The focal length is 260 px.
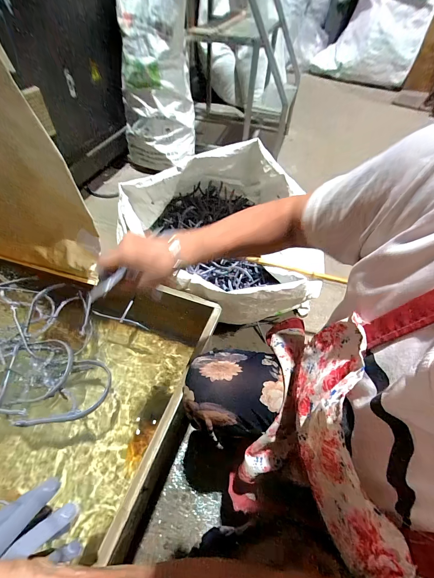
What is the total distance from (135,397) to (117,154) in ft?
5.149

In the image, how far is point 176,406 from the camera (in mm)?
488

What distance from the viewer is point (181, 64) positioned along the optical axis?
1.454 meters

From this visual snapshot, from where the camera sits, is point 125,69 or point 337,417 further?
point 125,69

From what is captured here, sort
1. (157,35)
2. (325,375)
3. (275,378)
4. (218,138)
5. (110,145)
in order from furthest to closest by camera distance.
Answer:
(218,138) → (110,145) → (157,35) → (275,378) → (325,375)

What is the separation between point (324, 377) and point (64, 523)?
32.6 centimetres

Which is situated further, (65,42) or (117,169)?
(117,169)

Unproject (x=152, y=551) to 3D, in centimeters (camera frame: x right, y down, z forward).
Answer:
(-14.7, 61.0, 50.4)

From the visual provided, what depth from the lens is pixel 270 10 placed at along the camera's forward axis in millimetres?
1682

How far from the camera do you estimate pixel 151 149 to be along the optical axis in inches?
64.83

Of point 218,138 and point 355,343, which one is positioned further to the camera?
point 218,138

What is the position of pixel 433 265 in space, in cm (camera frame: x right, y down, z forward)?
(14.4, -1.2, 18.2)

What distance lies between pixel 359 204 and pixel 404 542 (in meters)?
0.259

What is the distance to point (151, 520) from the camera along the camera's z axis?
547 millimetres

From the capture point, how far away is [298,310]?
1003 mm

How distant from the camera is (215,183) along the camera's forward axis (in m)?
1.041

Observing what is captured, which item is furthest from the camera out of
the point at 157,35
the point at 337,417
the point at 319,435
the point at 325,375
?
the point at 157,35

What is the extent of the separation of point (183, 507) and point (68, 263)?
0.736 meters

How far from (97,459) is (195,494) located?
26.5 centimetres

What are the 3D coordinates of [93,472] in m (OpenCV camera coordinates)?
(-0.301, 0.452, 0.557)

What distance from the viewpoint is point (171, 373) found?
0.733m

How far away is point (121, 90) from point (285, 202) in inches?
60.79

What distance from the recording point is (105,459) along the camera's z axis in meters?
0.578
